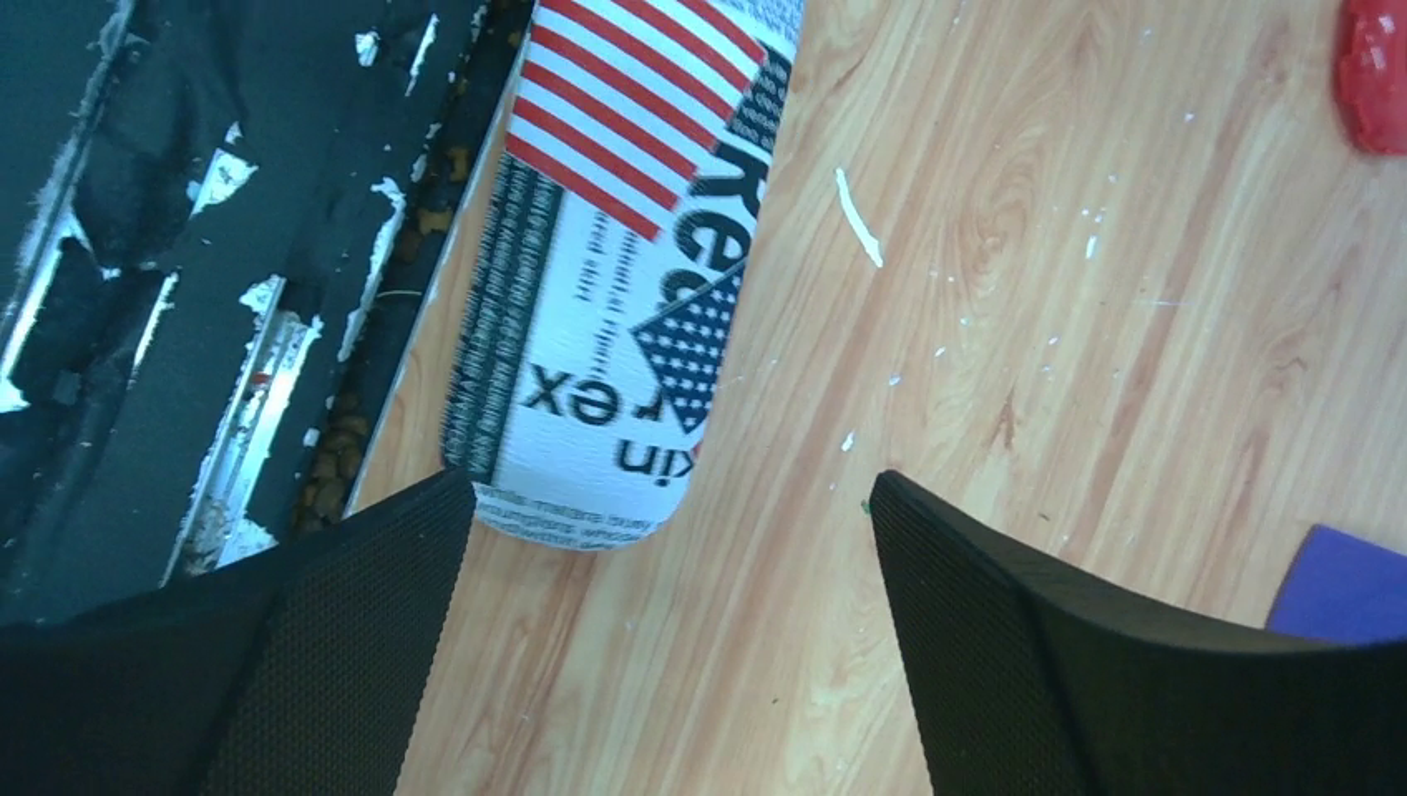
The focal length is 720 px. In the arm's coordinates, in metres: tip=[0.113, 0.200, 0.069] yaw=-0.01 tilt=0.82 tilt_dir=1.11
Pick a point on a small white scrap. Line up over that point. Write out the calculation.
Small white scrap: at (842, 186)
Going straight down, the gripper lands at: (642, 470)
Gap right in the picture ≈ 0.081 m
Gap up in the picture ≈ 0.073 m
Picture right, in the arm's axes = (cos(yaw), sin(yaw)) = (cos(-0.01), sin(-0.01)) = (1.000, -0.010)
Picture up, in the arm's axes = (-sin(yaw), cos(yaw)) = (0.010, 1.000)
Move = gap right × picture right + gap up × picture up = 0.081 × (1.000, -0.010) + 0.073 × (0.010, 1.000) = (0.082, 0.072) m
Goal = tip + move = (0.113, 0.200) + (0.082, 0.072) = (0.195, 0.272) m
Distance to move = √(0.082² + 0.072²) = 0.109 m
Lined up already (within 0.02 m)? 0.109 ≥ 0.02, so no
